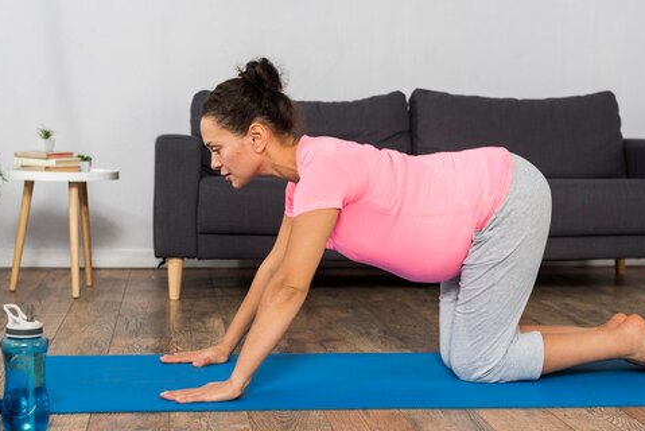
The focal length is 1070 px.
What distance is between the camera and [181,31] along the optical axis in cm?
479

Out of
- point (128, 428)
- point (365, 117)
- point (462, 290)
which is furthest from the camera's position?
point (365, 117)

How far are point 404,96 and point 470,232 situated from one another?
7.44 ft

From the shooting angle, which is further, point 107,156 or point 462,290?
point 107,156

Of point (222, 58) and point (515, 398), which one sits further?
point (222, 58)

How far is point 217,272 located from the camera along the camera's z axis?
470 centimetres

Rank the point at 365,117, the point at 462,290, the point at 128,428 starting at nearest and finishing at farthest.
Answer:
1. the point at 128,428
2. the point at 462,290
3. the point at 365,117

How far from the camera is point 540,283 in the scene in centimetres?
443

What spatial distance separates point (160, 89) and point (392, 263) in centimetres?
268

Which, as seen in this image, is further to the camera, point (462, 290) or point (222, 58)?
point (222, 58)

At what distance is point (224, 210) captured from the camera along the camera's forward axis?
154 inches

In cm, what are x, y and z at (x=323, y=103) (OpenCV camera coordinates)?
(1, -47, 450)

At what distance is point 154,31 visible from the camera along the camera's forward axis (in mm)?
4780

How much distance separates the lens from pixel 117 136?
480cm

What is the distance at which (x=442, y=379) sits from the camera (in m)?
2.55

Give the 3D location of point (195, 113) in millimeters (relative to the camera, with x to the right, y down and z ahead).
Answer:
(-517, -415, 4407)

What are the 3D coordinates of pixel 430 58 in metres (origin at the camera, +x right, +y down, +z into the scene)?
(0.50, -0.72, 4.96)

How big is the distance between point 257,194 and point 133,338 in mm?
976

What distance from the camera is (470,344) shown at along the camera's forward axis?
8.15 ft

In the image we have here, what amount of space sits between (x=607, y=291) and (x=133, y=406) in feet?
8.11

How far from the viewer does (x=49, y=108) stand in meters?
4.75

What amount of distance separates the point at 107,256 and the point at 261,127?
2758mm

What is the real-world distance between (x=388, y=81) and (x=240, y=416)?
2.98 metres
